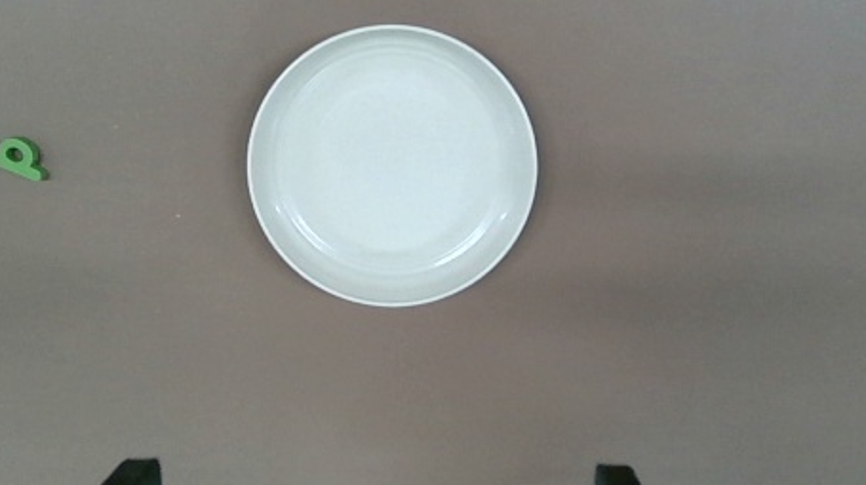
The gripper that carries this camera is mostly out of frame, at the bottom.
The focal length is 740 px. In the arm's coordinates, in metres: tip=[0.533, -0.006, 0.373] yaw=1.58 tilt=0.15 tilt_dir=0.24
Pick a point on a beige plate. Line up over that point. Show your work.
Beige plate: pixel (393, 166)
Spot straight below the gripper: (393, 163)
Gap right in the picture ≈ 0.000 m
Gap up in the picture ≈ -0.002 m
Picture right, in the arm's axes = (cos(yaw), sin(yaw)) = (cos(1.58), sin(1.58)) = (-0.009, 1.000)
Picture up, in the arm's axes = (-sin(yaw), cos(yaw)) = (-1.000, -0.009)
Move = gap right · picture right + gap up · picture up = 0.000 · (-0.009, 1.000) + (-0.002) · (-1.000, -0.009) = (0.002, 0.000) m
Goal = tip + move = (0.533, -0.006) + (0.002, 0.000) = (0.535, -0.006) m
Distance to move = √(0.002² + 0.000²) = 0.002 m
Lined up before the move (within 0.02 m)? 0.002 < 0.02, so yes
